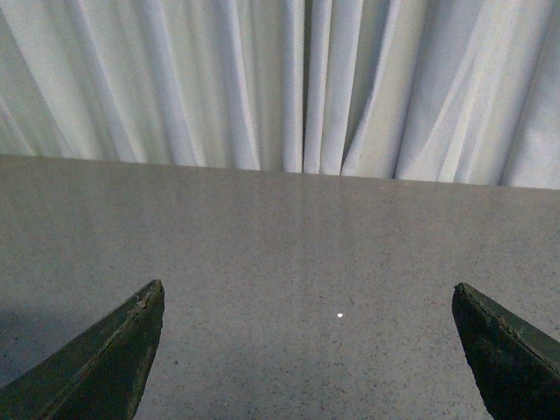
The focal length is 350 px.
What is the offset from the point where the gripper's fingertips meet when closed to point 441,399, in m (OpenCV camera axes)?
(0.131, 0.137, 0.196)

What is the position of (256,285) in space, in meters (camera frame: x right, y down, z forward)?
(-0.029, 0.087, 0.425)

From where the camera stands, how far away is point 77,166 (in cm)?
75.0

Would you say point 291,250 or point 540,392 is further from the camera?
point 291,250

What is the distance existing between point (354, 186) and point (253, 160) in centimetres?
20.8

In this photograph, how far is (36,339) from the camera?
0.365m

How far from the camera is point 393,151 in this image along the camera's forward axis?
63.0 centimetres

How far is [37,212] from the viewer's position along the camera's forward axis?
1.922 feet

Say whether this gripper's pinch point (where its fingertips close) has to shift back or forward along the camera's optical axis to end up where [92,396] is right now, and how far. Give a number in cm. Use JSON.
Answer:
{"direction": "back", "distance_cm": 3.3}

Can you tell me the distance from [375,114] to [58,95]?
2.070 ft

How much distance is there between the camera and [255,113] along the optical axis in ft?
2.127

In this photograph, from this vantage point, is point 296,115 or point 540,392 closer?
point 540,392

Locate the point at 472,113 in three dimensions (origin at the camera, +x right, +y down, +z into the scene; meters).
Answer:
(0.306, -0.160, 0.548)

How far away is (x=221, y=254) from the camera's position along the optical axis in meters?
0.480

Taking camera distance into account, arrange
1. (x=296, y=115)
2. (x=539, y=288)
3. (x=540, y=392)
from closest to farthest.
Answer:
(x=540, y=392) < (x=539, y=288) < (x=296, y=115)

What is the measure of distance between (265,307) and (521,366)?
1.100ft

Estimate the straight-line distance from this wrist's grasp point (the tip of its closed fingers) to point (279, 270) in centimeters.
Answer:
34.9

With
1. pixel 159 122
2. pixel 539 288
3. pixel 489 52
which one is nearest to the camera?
pixel 539 288

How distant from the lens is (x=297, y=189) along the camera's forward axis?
0.635 m

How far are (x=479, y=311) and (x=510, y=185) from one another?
63.4 cm

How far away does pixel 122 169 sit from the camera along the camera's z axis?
73.4cm

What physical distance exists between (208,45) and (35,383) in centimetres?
63.3

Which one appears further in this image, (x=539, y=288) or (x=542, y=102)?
(x=542, y=102)

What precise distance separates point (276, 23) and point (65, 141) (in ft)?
1.747

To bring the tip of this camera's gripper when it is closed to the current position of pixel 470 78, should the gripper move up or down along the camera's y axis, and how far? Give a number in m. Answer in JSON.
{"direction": "up", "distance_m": 0.220}

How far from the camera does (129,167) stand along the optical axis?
742 mm

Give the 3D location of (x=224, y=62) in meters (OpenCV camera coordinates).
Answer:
(-0.096, -0.262, 0.599)
